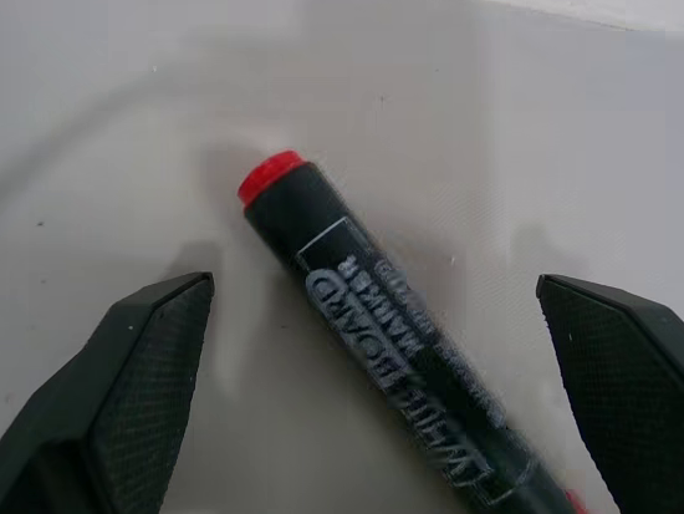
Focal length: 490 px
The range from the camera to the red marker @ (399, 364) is 9.6cm.
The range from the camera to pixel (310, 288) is 9.9cm.
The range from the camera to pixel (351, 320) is 9.7cm.
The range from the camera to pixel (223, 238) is 11.1cm.
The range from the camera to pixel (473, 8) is 14.2cm.
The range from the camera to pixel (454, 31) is 13.8cm.
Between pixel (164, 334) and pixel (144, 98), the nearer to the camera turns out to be pixel (164, 334).
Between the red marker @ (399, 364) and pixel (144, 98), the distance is 8.3cm.
